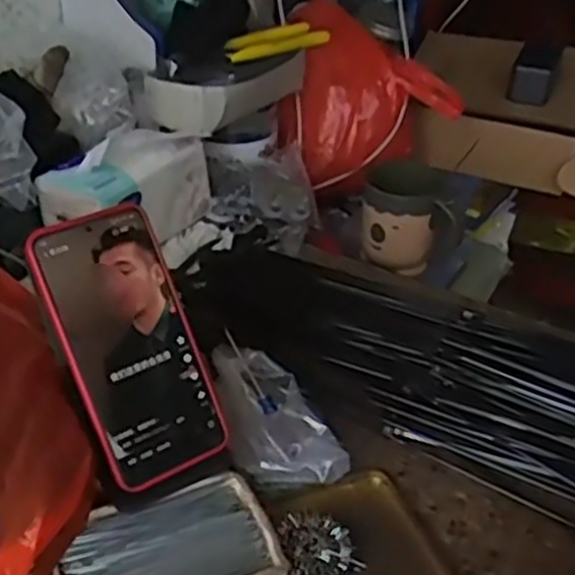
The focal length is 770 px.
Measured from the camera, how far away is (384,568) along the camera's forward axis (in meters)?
0.478

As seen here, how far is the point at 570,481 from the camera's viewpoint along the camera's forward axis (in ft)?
1.723

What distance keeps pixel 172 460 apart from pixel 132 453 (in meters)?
0.026

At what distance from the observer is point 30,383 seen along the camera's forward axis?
1.433 feet

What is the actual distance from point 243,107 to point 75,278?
1.385ft

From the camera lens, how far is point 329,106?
90.4 cm

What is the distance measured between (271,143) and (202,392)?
46.7 centimetres

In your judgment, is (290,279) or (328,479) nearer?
(328,479)

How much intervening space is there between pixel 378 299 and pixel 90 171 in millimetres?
277

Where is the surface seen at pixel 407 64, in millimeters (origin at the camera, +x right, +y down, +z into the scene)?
(139, -261, 926)

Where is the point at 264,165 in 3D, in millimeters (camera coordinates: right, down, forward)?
(-25, -131, 834)

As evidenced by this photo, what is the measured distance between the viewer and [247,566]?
46.2cm

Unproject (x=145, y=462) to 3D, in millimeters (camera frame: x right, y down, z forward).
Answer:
(-85, 105, 454)

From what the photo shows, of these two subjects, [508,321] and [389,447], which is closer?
[389,447]

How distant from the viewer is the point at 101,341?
44.9cm

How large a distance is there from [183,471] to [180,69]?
47.6 cm

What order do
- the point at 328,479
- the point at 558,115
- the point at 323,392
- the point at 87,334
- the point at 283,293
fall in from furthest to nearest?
the point at 558,115 → the point at 283,293 → the point at 323,392 → the point at 328,479 → the point at 87,334

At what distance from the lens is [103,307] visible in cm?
45.4

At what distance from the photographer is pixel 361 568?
18.65 inches

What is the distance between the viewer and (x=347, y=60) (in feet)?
2.990

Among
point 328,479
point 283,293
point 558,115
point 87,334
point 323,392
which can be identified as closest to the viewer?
point 87,334
